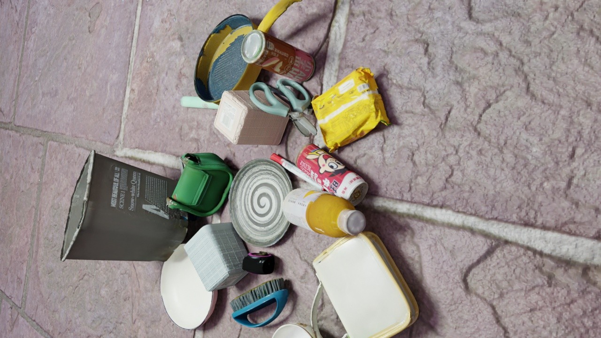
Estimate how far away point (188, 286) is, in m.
0.95
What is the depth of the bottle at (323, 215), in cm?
71.1
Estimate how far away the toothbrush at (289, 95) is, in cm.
86.1
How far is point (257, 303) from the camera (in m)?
0.80
